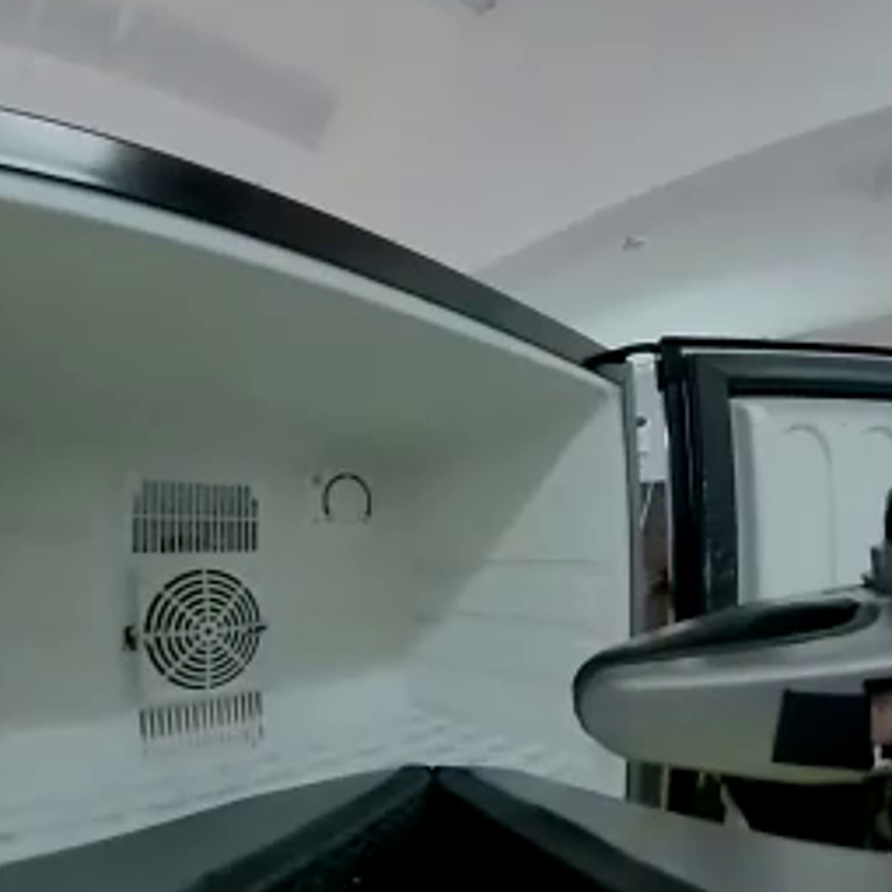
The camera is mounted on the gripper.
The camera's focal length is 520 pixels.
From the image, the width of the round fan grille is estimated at 8.7 centimeters.
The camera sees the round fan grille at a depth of 34.5 centimeters.
